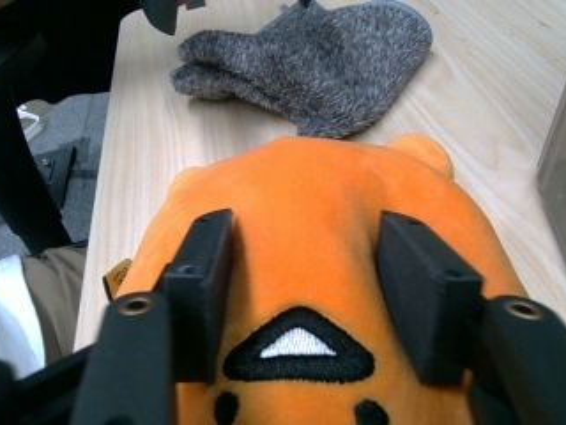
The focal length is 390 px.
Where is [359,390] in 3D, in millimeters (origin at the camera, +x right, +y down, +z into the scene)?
(12, 29, 63)

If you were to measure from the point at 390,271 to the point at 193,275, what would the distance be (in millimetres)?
40

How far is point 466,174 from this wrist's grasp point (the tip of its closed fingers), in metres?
0.15

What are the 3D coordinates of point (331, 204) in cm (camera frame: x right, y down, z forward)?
(1.1, -0.2, 8.8)

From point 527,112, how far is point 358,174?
198mm

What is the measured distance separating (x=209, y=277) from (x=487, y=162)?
8.16 inches

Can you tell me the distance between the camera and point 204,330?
0.199 ft

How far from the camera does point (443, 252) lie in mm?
69

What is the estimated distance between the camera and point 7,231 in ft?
3.85

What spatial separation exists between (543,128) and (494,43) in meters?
0.10

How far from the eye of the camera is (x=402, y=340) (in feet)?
0.24

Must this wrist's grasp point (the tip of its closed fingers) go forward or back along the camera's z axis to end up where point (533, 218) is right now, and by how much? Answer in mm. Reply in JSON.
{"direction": "forward", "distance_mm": 81}

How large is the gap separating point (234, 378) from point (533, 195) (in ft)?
0.65

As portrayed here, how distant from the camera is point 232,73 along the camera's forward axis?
0.24 m

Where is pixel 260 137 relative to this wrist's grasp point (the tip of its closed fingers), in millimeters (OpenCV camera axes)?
(-19, -57, 148)

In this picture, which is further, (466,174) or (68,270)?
(68,270)

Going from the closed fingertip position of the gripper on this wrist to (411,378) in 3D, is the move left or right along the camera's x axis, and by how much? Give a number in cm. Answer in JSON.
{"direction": "right", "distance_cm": 1.8}

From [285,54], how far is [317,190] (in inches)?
6.71

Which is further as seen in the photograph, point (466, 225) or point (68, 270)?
point (68, 270)

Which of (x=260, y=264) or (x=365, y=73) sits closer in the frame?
(x=260, y=264)

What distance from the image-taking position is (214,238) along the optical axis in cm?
7.3

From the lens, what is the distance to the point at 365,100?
24.0cm

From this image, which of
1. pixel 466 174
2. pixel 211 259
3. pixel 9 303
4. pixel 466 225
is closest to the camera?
pixel 211 259

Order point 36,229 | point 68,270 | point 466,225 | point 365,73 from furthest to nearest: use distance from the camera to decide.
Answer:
point 36,229 > point 68,270 > point 365,73 > point 466,225

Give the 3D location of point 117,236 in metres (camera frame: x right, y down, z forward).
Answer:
(-0.098, 0.014, 0.224)

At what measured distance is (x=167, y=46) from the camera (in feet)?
1.19

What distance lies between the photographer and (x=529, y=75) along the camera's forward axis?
26.2 centimetres
